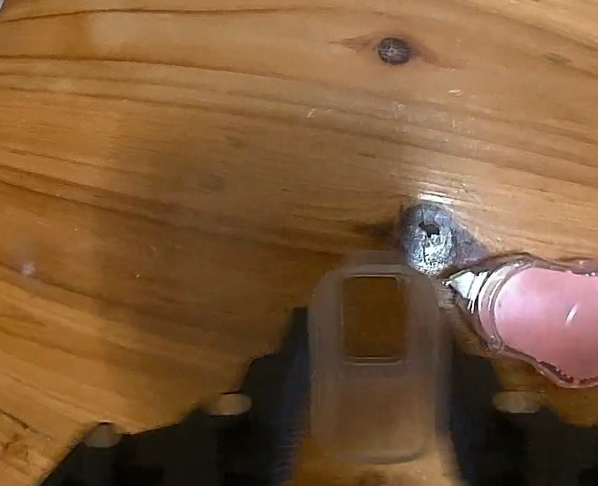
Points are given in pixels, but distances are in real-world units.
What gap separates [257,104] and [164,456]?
0.119m

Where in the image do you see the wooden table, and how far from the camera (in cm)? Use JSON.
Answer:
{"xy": [296, 21], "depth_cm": 14.8}

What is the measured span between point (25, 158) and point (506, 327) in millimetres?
207

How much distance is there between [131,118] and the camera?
158 mm

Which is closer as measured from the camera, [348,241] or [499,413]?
[499,413]

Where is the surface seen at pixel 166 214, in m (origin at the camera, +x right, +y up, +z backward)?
(-0.050, 0.010, -0.157)

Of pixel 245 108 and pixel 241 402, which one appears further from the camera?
pixel 245 108

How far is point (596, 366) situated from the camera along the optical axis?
12.4 cm

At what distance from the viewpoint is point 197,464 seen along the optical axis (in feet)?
0.223

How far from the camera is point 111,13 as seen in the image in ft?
0.518

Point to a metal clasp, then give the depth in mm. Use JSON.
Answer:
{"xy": [467, 285], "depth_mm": 134}

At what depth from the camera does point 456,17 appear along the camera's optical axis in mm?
141

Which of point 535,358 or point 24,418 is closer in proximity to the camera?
point 535,358

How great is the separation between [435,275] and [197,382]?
0.321ft

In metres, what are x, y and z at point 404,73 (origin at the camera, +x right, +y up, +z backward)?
(0.037, 0.061, -0.145)

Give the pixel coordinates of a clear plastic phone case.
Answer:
(378,366)

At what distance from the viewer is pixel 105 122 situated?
15.9 centimetres

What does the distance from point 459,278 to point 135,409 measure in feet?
0.453

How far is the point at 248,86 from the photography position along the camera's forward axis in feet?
0.497

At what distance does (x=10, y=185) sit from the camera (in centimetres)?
16.7
